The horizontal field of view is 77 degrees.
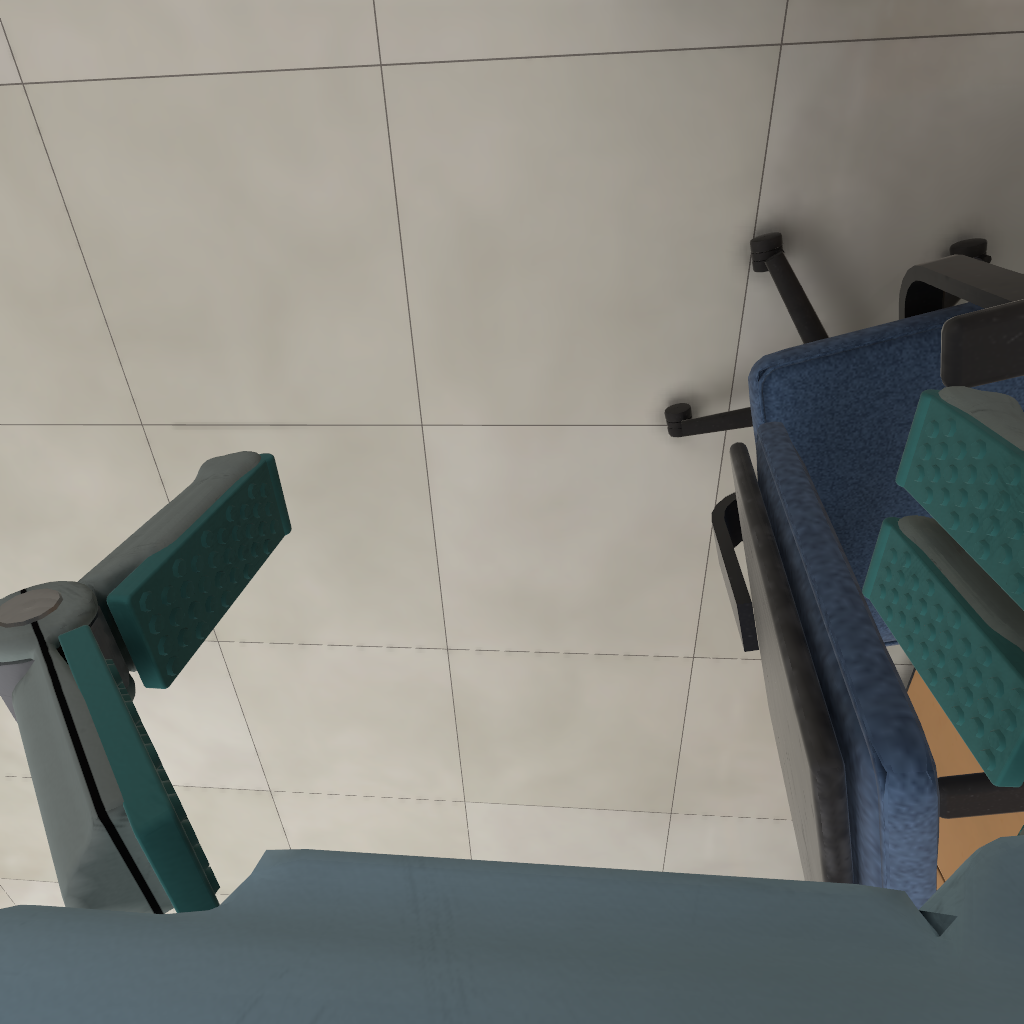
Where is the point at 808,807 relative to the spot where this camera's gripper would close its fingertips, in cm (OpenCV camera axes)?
(17.5, 19.0, 27.7)

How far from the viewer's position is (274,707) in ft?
5.811

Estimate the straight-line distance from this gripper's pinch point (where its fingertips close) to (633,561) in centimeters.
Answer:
132.5

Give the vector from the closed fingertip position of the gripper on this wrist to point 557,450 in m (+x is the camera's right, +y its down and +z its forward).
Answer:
(0.080, -0.121, 1.175)

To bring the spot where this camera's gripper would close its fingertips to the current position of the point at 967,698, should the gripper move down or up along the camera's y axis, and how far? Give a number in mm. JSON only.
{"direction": "down", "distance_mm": 32}

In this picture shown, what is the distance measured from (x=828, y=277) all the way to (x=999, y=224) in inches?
10.23

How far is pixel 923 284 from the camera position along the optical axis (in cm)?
72.6

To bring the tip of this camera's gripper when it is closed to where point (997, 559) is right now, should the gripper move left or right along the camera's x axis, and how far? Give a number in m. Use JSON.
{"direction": "right", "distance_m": 0.057}

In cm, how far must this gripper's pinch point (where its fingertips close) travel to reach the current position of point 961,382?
52.3

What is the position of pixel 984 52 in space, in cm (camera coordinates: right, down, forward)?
(68.0, -66.1, 92.8)

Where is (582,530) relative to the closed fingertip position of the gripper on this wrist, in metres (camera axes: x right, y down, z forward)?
(0.140, 0.044, 1.266)

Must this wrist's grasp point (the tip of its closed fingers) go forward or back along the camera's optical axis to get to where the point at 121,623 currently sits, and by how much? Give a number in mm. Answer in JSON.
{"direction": "back", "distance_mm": 37}

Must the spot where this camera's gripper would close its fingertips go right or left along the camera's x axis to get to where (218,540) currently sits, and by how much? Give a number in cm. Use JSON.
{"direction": "left", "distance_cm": 6.3}

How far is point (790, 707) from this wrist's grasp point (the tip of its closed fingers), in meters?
0.351

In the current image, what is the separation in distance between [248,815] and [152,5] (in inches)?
80.71

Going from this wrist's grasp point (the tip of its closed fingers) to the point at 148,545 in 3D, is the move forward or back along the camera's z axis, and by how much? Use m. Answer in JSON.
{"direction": "back", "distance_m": 0.030}

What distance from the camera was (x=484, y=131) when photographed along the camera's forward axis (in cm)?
103.2

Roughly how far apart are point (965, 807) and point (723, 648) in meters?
0.771

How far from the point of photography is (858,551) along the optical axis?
2.730 ft

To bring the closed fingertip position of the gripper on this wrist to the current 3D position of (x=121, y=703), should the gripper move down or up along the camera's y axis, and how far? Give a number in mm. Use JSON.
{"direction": "down", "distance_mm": 25}
